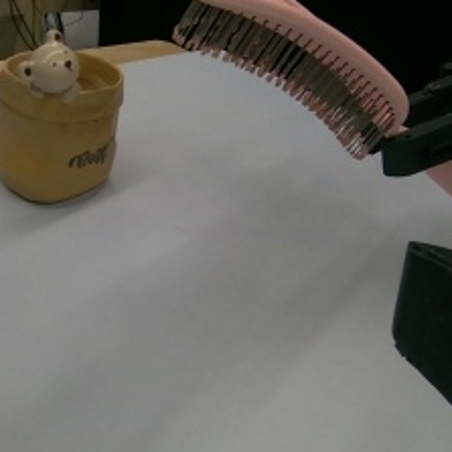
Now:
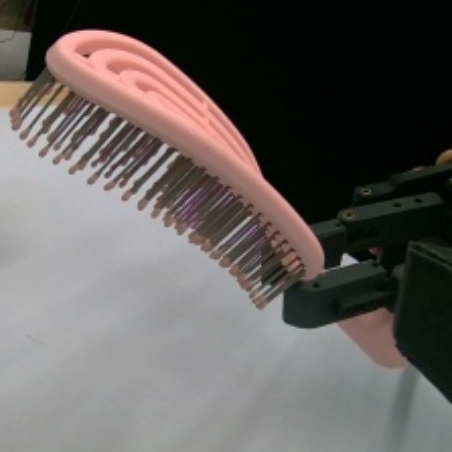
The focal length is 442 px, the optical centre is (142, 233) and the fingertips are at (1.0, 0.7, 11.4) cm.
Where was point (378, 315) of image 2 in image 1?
out of view
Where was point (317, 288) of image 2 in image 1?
[408, 138]
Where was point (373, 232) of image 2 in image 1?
out of view
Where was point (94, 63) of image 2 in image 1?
out of view
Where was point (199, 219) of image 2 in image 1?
[312, 83]
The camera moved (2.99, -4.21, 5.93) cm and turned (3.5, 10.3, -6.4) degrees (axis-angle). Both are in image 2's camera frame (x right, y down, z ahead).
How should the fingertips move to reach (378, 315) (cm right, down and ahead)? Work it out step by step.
Same point in image 1: out of view, so can't triangulate
Estimated depth: about 20.1 cm
Right of the camera = (x - centre x) * depth / focal length = (378 - 142) * 20.1 / 442 = 10.7 cm
Down from the camera = (y - centre y) * depth / focal length = (315 - 233) * 20.1 / 442 = 3.7 cm
Offset = (right, down, depth) - fingertips = (10.7, 3.7, 20.1) - (1.0, 0.7, 11.4) = (9.7, 3.0, 8.7) cm
Would the fingertips close on that exact spot? no
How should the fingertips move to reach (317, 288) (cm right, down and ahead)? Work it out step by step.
Same point in image 1: (408, 138)
Lens distortion: small
With the camera's turn undone = (408, 138) rotated by (-3.5, -10.3, 6.4) degrees = (314, 196)
Shift in y = 196 - 288 = -92 px
Pixels from centre = 196 - 233 = -37 px
Depth = (focal length * move down - pixels from centre * move ahead) / shift = (442 * (-4.21) - (-37) * 5.93) / (-92) = (-1860.82 - (-219.41)) / (-92) = -1641.41 / (-92) = 17.8 cm
Right of the camera = (x - centre x) * depth / focal length = (317 - 142) * 17.8 / 442 = 7.0 cm
Down from the camera = (y - centre y) * depth / focal length = (288 - 233) * 17.8 / 442 = 2.2 cm
Offset = (right, down, depth) - fingertips = (7.0, 2.2, 17.8) - (1.0, 0.7, 11.4) = (6.0, 1.5, 6.4) cm
Would the fingertips close on that exact spot? no
